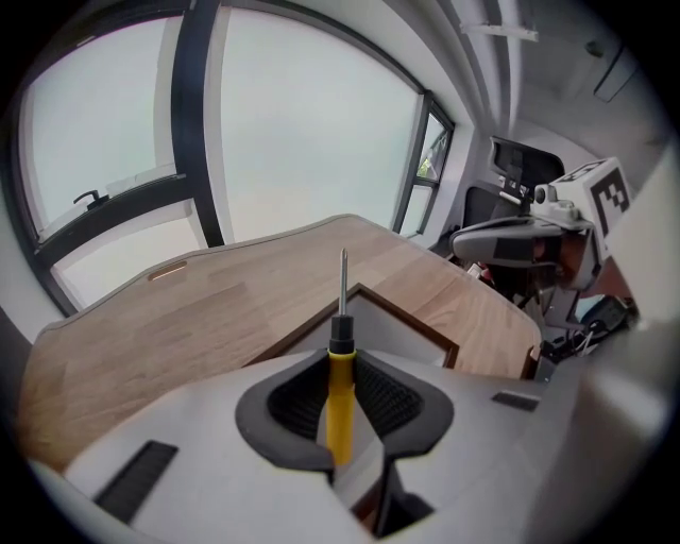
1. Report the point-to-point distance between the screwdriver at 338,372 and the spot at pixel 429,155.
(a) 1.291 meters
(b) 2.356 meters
b
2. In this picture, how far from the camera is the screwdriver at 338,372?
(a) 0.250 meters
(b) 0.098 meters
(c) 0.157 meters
b
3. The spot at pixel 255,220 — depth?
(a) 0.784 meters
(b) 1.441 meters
a
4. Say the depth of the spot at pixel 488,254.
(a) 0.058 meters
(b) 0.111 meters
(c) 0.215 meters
b
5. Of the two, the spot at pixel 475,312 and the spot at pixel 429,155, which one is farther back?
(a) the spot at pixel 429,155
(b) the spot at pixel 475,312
a
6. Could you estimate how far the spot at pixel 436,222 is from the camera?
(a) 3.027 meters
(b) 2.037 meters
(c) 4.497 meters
b
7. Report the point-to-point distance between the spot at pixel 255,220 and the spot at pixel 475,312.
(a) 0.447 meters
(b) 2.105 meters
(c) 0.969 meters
c
